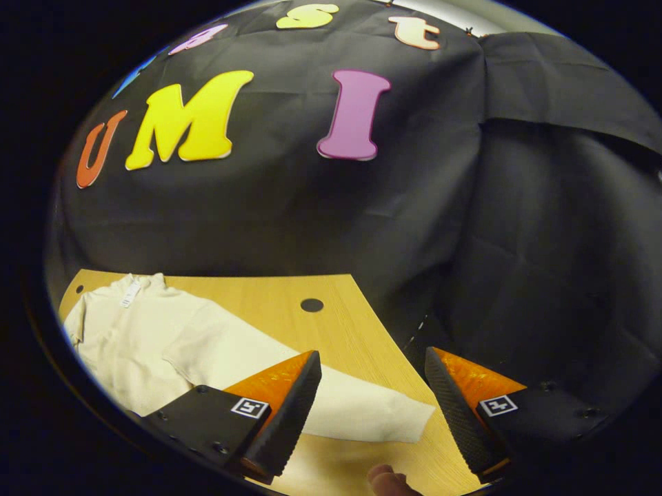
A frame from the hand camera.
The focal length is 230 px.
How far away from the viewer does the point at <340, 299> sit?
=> Its depth is about 56.0 cm.
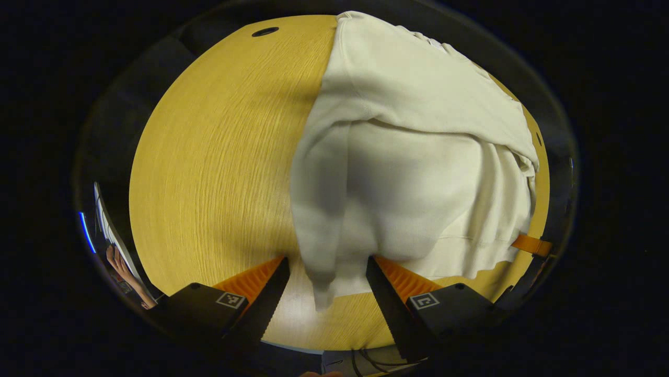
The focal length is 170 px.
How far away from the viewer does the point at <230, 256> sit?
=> Its depth is about 16.1 cm.
